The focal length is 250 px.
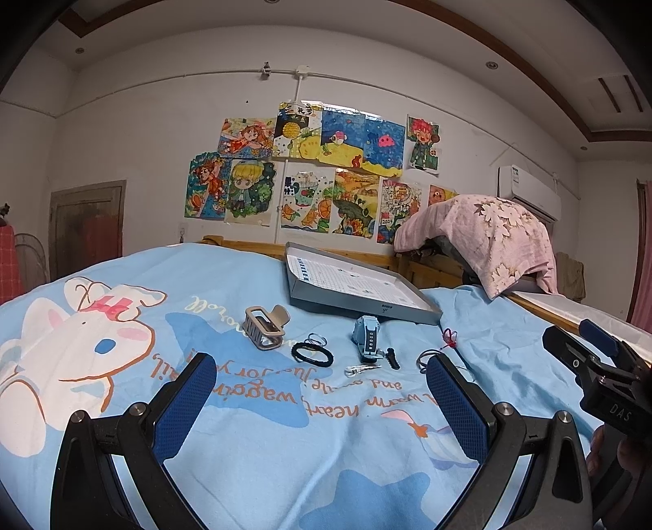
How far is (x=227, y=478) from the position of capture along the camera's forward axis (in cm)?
12.3

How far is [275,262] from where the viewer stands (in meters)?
0.542

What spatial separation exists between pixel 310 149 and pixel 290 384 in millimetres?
1297

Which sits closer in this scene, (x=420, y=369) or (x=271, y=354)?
(x=271, y=354)

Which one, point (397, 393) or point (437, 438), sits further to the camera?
point (397, 393)

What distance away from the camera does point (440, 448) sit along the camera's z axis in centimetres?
17.9

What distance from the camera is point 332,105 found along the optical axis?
46.37 inches

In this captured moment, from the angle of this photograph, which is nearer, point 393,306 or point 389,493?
point 389,493

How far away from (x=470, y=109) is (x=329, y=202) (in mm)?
1326

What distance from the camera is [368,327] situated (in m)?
0.396

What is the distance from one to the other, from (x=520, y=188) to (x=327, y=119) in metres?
1.375

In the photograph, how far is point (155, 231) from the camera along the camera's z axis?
1.219m

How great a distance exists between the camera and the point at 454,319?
544mm

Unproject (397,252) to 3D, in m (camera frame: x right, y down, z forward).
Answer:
(0.431, -0.185, 1.402)

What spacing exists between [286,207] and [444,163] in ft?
3.401

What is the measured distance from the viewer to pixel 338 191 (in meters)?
1.308

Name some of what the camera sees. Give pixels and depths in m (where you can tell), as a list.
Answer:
- blue watch (368,339): 0.385 m
- grey tray (408,314): 0.490 m
- black hair tie (312,353)

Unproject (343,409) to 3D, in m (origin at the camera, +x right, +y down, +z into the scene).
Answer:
(0.022, 0.129, 0.236)
